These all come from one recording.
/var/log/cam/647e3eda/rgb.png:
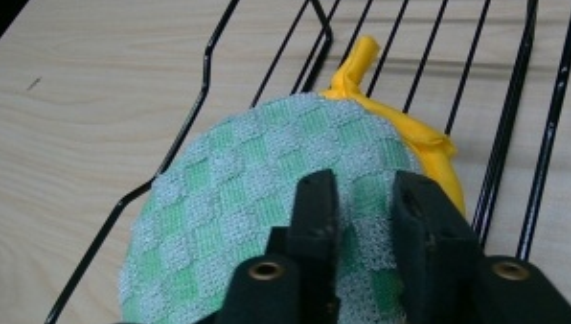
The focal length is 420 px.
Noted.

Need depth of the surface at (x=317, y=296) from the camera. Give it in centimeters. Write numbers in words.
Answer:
Seven centimetres
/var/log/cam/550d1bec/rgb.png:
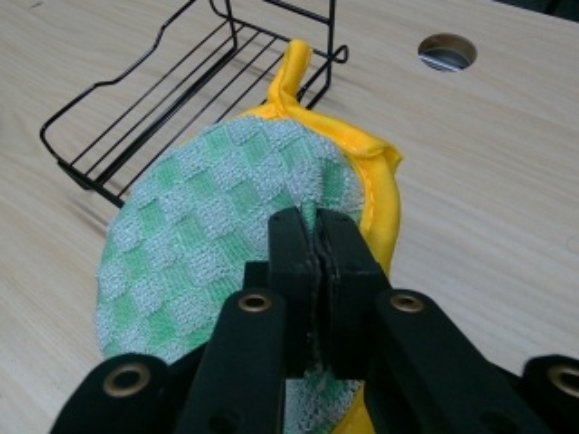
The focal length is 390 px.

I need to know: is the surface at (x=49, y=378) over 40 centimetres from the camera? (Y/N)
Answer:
N
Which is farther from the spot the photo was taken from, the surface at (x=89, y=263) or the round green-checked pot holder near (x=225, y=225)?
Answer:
The surface at (x=89, y=263)
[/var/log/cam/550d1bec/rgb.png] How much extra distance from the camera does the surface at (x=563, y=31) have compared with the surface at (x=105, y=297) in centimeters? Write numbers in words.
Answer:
Twenty-two centimetres
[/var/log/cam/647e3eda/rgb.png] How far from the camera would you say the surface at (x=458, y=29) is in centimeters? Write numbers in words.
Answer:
Twenty-one centimetres
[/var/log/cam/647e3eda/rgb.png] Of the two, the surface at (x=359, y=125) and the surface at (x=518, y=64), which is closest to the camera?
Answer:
The surface at (x=359, y=125)
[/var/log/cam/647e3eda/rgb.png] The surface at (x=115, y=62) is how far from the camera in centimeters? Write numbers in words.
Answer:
Thirty-three centimetres
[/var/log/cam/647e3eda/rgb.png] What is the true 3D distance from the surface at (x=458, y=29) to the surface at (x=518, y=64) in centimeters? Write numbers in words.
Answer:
Four centimetres
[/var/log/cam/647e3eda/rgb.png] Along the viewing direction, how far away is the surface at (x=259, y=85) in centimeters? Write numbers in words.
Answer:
Twenty-five centimetres
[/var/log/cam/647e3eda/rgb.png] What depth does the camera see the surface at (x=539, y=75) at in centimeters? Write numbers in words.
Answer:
Seventeen centimetres
